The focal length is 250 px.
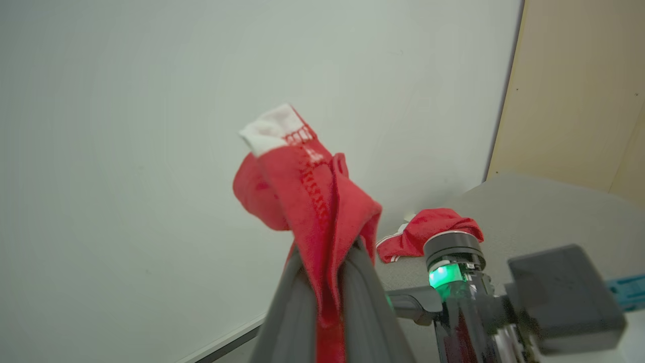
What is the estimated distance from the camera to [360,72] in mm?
748

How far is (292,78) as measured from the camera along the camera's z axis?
62.6 cm

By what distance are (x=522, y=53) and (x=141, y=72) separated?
1.511 metres

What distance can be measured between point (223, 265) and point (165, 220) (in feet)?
0.645

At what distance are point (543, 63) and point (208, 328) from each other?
168.4cm

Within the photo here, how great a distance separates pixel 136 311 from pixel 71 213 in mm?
266

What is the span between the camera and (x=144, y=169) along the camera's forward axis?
0.492 meters

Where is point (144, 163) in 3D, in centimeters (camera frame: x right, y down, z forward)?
(-36.1, -5.9, 48.9)

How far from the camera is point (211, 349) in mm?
704

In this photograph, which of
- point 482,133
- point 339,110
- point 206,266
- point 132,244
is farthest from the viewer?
point 482,133

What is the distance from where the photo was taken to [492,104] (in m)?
1.312

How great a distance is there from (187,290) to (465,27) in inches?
53.76

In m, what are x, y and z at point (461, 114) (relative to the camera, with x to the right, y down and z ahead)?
(0.659, -0.370, 1.162)

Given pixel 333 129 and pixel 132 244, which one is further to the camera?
pixel 333 129

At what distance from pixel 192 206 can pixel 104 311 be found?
29.2 centimetres

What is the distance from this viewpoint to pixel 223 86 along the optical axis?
53.8 centimetres

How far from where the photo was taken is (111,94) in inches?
16.81

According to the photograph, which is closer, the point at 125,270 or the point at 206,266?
the point at 125,270

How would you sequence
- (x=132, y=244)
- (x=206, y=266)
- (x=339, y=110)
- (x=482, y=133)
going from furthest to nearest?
(x=482, y=133), (x=339, y=110), (x=206, y=266), (x=132, y=244)

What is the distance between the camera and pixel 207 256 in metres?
0.623

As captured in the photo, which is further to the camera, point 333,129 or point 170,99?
point 333,129

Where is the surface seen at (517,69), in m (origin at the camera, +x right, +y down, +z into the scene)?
(0.941, -0.595, 1.154)

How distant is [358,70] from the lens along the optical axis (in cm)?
74.1
